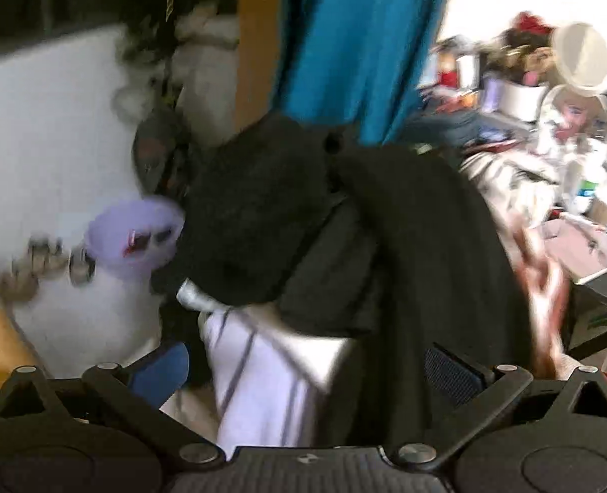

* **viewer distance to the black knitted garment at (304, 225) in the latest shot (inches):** 13.5
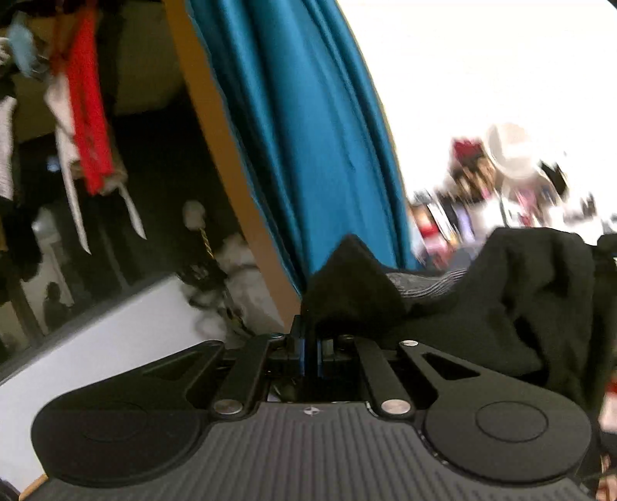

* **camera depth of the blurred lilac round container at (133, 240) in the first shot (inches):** 63.9
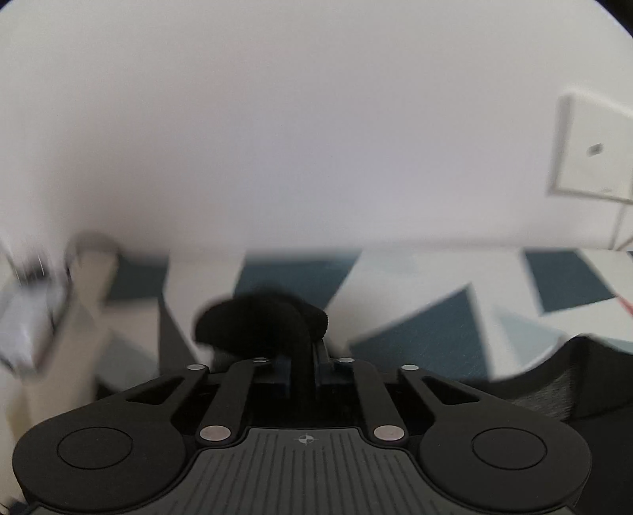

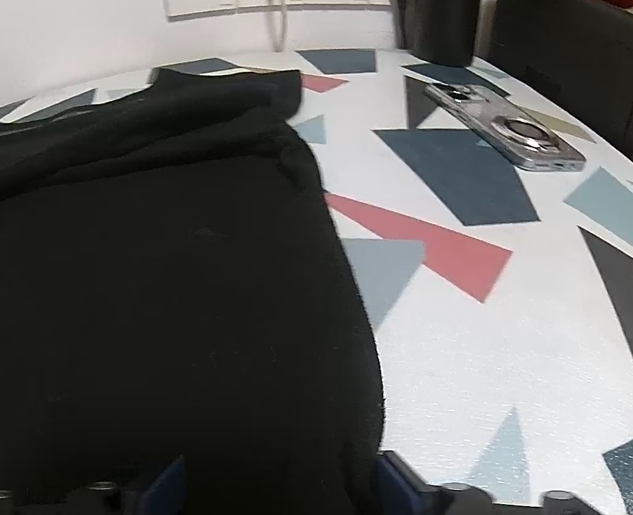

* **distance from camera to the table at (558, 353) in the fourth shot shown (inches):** 8.2
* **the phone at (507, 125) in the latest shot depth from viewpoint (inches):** 15.5
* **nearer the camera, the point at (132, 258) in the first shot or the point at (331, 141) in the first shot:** point at (331, 141) in the first shot
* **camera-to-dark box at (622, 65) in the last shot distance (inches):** 16.5
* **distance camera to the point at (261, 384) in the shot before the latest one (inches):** 3.4
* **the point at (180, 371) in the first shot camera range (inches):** 4.8
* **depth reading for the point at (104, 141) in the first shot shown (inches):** 65.5
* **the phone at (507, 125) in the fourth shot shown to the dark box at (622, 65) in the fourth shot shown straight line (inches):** 7.7
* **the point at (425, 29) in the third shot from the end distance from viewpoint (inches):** 30.9
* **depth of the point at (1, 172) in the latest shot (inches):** 11.5
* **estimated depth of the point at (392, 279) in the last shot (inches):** 9.6
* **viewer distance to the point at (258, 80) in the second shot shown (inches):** 17.1
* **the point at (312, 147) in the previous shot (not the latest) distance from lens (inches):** 9.2
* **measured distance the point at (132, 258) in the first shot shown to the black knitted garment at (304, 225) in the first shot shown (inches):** 50.8
